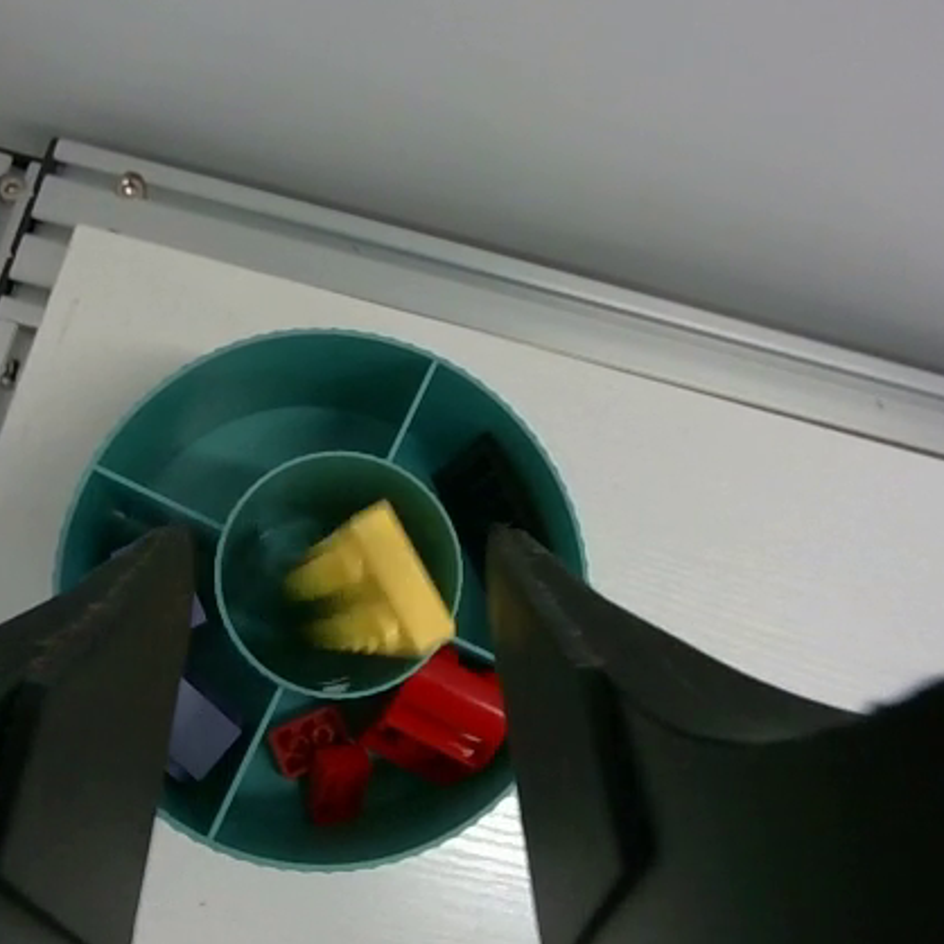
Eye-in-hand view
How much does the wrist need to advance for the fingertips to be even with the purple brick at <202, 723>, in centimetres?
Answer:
2 centimetres
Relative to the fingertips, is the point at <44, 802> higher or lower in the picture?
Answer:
lower
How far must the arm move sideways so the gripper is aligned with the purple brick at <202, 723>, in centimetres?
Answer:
4 centimetres to the left
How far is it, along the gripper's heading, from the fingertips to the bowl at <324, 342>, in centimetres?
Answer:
11 centimetres
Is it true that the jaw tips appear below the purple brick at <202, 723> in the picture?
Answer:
no
